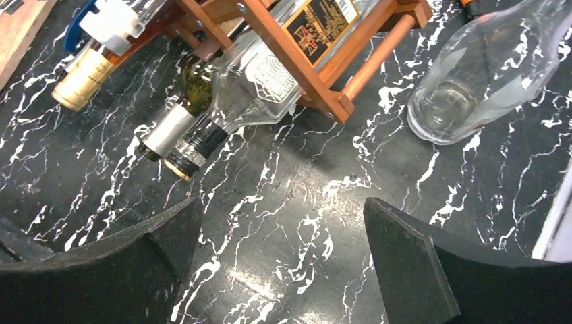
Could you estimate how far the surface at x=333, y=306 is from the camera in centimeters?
35.4

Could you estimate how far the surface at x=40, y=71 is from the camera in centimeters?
46.9

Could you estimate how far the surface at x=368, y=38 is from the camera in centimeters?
25.4

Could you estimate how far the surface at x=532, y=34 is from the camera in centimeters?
21.5

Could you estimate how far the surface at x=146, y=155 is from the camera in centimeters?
32.3

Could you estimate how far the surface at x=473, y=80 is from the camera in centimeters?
26.1

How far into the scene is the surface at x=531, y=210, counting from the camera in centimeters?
35.6

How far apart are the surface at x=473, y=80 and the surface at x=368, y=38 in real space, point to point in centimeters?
10.3

